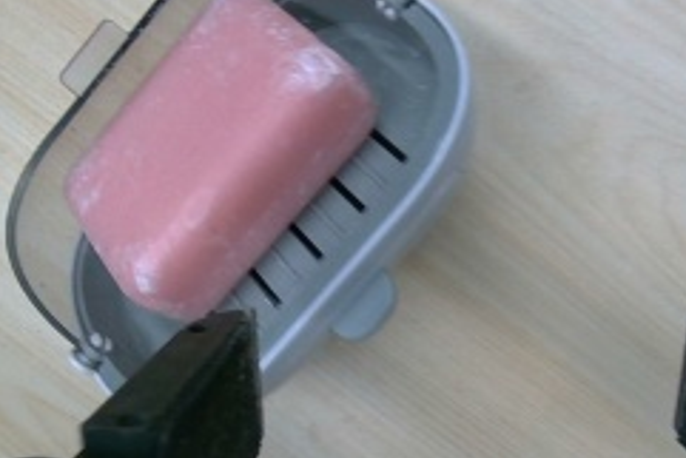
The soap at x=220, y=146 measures 5.0 centimetres across.
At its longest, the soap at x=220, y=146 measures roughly 7.5 centimetres.
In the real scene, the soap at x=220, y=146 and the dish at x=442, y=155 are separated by 5.4 centimetres, point to point.
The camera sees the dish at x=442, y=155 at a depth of 15.7 centimetres.
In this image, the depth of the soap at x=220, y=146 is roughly 14.5 centimetres.
